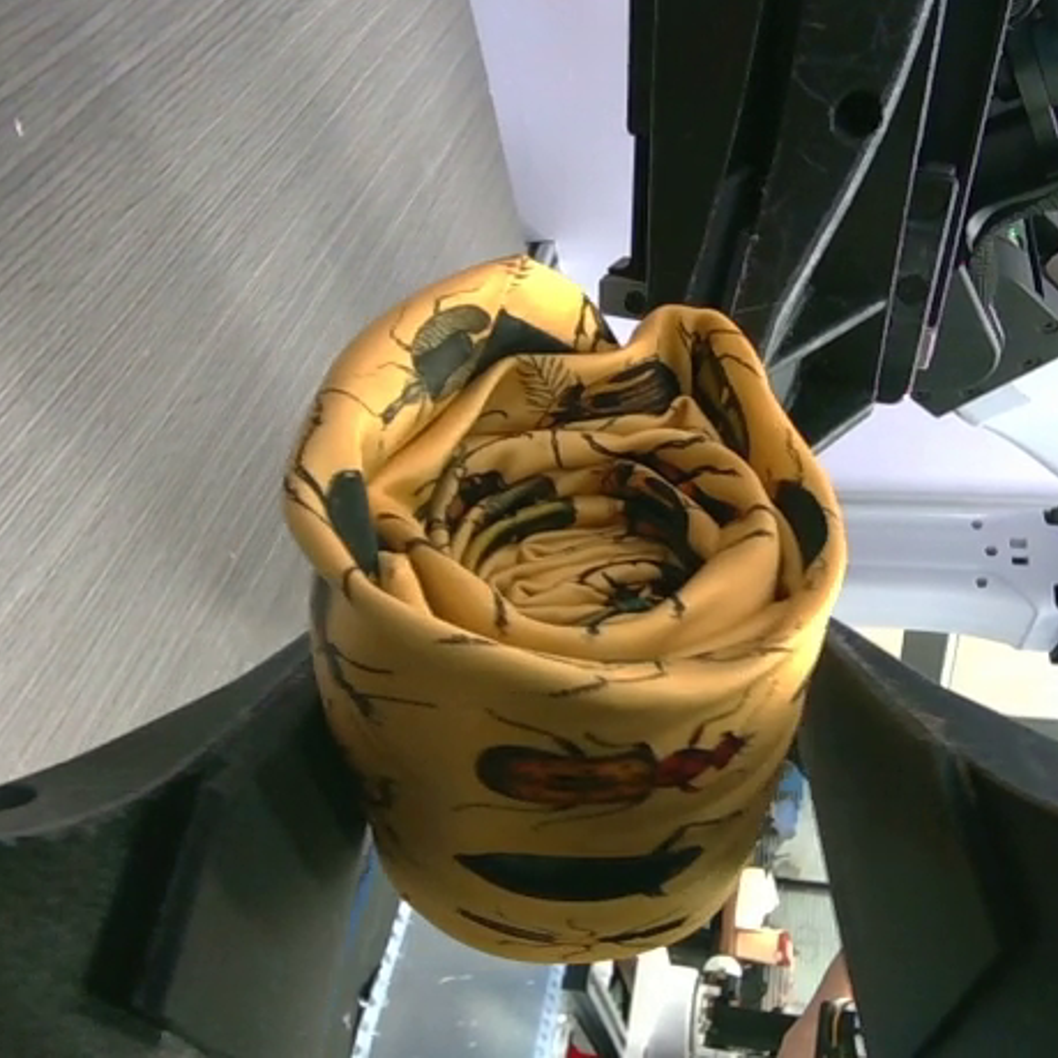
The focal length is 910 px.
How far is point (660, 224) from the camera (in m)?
0.160
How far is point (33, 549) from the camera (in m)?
0.253
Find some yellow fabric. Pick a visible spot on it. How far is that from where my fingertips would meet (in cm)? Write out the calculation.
Where the fingertips would meet: at (590, 621), depth ≈ 14.9 cm
Yellow fabric: at (570, 538), depth ≈ 11.6 cm
Forward = object depth − fingertip depth = 11.6 − 14.9 = -3.3 cm
Right of the fingertips ≈ -0.2 cm
Down from the fingertips ≈ -1.5 cm
Distance = √(forward² + right² + down²) = √((-3.3)² + (-0.2)² + (-1.5)²) = 3.6 cm
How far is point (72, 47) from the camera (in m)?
0.262
